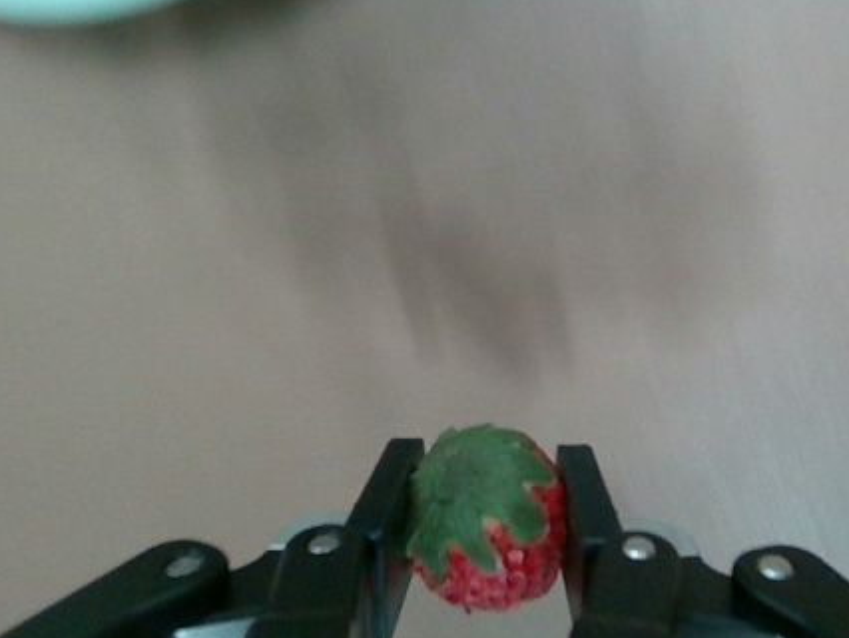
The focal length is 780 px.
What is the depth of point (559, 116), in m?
0.20
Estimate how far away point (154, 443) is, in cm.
22.3
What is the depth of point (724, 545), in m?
0.20
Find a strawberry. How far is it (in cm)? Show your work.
Position in the image: (487, 495)
Edge pixels: (486, 425), (486, 609)
Span in the image = 609 - 425 = 184 px
Actual span ≈ 3.3 cm
Distance from the camera = focal length × actual span / span in the image = 780 × 3.3 / 184 = 14.0 cm
